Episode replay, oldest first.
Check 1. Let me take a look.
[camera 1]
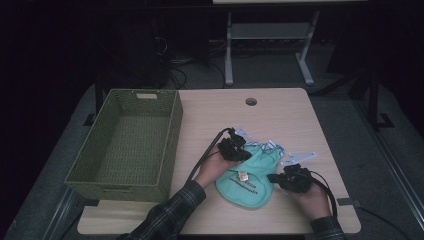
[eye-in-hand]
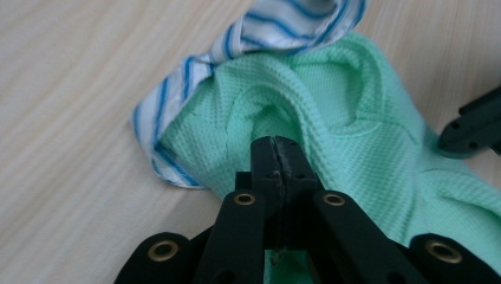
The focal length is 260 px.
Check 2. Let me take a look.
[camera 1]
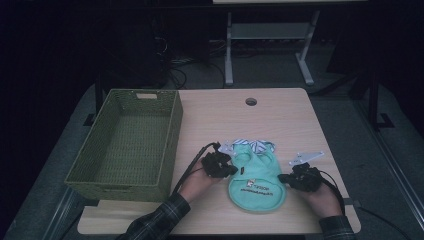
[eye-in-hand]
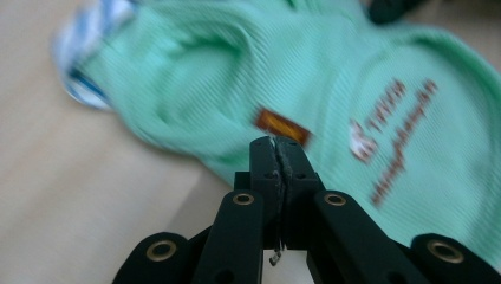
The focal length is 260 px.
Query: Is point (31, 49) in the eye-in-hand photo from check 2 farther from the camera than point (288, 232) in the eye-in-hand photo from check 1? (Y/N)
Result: Y
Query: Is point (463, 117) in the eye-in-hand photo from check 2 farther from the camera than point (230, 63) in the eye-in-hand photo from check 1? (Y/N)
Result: Y
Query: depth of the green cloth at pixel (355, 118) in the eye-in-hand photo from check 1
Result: 0.12 m
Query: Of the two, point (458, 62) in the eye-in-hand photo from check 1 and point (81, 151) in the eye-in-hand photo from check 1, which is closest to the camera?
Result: Point (81, 151) in the eye-in-hand photo from check 1
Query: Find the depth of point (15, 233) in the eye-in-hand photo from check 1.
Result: 0.11 m
